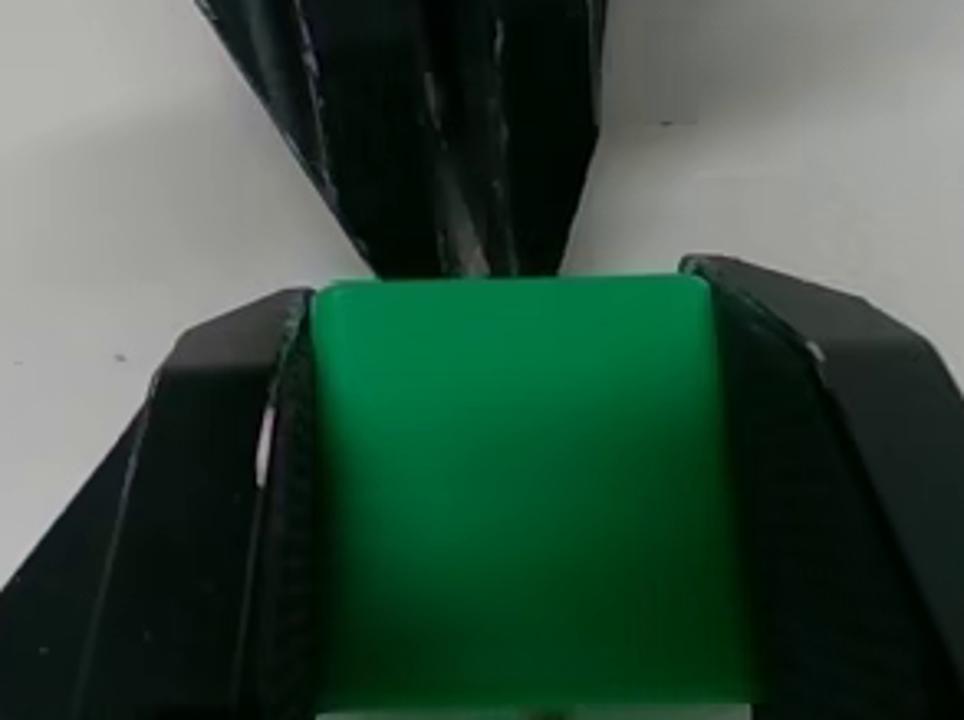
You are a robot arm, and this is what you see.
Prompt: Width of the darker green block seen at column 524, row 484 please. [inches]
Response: 1.0 in

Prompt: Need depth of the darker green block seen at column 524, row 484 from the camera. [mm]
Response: 83 mm

